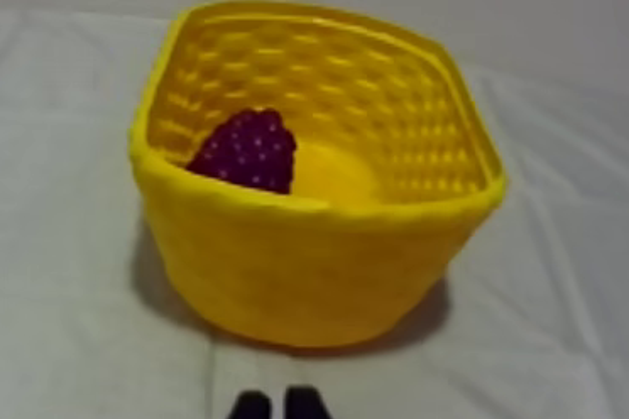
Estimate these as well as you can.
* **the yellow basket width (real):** 0.160 m
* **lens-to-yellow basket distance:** 0.289 m
